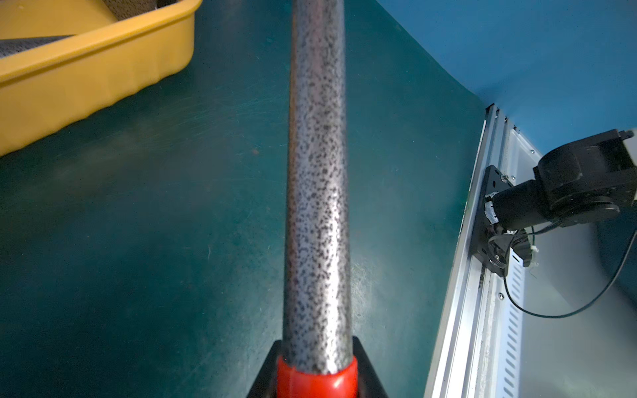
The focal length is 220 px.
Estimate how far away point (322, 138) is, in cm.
6.9
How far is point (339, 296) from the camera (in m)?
0.063
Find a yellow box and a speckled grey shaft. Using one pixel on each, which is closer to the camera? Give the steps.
Yellow box: at (63, 79), depth: about 13.4 cm
Speckled grey shaft: at (317, 301), depth: about 6.1 cm
Comparison: 6.1 < 13.4
Closer to the camera: speckled grey shaft
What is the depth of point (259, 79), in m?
0.265
